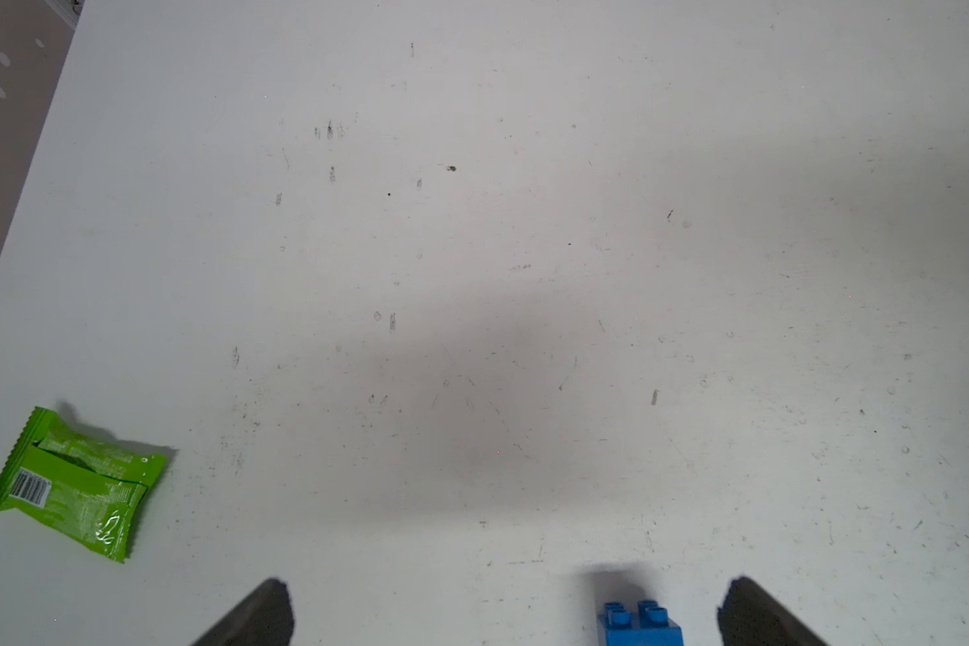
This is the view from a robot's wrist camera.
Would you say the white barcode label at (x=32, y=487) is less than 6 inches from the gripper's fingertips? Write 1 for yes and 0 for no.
0

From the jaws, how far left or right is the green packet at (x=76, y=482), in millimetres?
Left: 230 millimetres.

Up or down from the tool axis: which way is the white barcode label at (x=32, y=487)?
Down.

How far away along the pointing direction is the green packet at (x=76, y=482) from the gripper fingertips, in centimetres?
12.0 centimetres.

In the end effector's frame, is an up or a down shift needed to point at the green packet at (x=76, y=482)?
Down.

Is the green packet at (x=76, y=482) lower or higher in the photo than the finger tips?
Higher.

